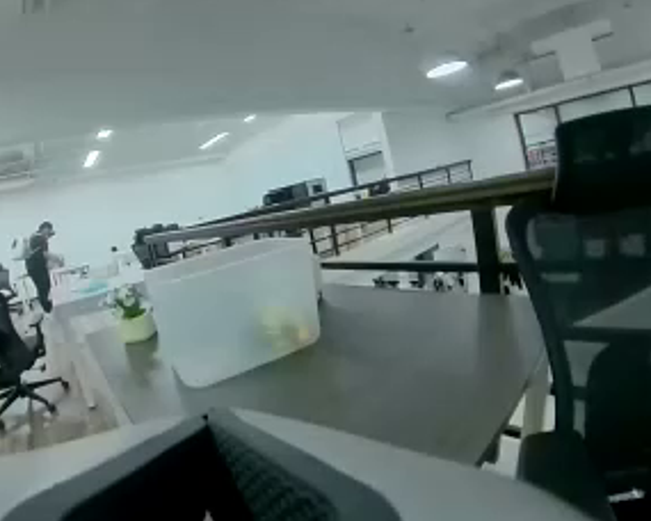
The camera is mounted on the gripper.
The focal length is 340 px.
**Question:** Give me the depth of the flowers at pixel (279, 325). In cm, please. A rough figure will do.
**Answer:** 71

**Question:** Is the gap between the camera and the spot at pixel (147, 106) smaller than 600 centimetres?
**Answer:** Yes.

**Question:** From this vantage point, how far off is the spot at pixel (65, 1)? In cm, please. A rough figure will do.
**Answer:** 195

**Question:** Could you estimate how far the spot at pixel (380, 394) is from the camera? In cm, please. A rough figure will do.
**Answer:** 55

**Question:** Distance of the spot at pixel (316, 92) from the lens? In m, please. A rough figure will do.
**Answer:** 4.17

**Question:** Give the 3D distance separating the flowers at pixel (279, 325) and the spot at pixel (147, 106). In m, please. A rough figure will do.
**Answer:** 3.16

